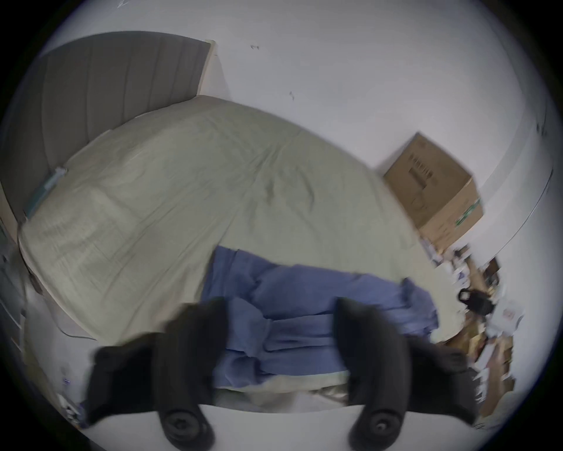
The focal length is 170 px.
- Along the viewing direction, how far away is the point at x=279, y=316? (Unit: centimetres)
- 20.8 centimetres.
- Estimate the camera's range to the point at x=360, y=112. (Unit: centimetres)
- That's 85.8 centimetres.
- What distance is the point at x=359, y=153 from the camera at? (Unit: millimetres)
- It's about 1084 millimetres away.
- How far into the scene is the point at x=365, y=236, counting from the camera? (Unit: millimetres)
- Somewhere near 440 millimetres.
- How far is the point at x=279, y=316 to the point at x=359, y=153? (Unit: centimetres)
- Approximately 124.3 centimetres.
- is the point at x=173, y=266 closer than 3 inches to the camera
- No.
